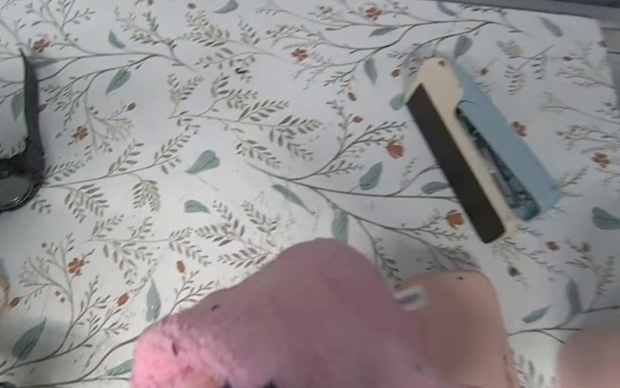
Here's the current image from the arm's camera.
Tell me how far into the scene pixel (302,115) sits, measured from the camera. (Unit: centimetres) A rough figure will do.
Approx. 47 centimetres
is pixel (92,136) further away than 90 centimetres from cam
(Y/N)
N
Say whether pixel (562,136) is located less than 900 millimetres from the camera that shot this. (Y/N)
Y
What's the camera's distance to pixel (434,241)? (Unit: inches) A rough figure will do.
Approx. 17 inches
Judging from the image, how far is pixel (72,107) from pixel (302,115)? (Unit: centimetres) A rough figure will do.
Approx. 22 centimetres
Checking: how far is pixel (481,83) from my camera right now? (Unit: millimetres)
Approx. 502 millimetres
